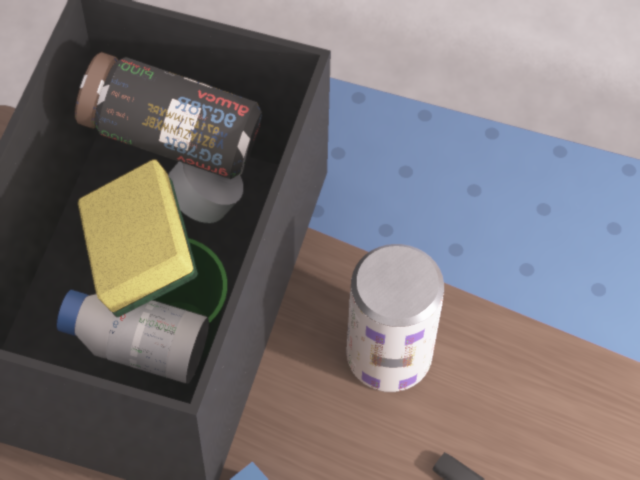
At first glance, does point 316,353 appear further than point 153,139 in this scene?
Yes

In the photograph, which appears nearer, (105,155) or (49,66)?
(49,66)

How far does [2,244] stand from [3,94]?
1140mm

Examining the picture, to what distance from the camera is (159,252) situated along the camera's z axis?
1.02 m

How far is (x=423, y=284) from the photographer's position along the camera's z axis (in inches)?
42.07

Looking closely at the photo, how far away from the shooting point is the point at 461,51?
225.3cm

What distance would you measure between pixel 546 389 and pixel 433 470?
112 millimetres

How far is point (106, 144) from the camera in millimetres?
1264

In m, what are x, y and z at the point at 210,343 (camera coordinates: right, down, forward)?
(-0.083, 0.078, 1.150)

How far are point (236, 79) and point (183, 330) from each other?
0.23 meters

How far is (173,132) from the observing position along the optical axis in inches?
42.95

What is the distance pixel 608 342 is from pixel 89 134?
1.481 ft

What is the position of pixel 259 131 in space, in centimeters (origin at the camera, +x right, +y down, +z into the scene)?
(-4.9, -8.7, 122.0)

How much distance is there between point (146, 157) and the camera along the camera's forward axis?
1.26m

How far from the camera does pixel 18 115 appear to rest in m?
1.08

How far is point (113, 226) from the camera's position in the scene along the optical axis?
105.5 centimetres

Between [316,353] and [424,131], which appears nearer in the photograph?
[316,353]
